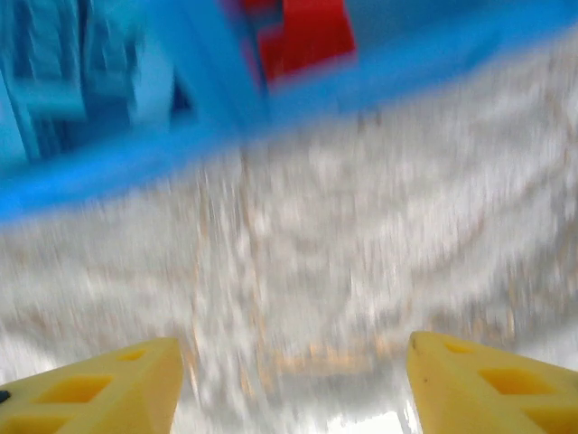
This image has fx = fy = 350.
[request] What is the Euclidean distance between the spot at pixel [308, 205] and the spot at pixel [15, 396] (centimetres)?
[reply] 16.2
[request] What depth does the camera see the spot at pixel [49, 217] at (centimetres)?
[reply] 22.5
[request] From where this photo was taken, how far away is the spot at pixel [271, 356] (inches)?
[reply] 8.4
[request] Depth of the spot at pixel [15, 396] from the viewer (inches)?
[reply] 2.5
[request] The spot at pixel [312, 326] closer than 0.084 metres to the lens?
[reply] No
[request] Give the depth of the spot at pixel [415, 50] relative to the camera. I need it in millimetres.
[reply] 146
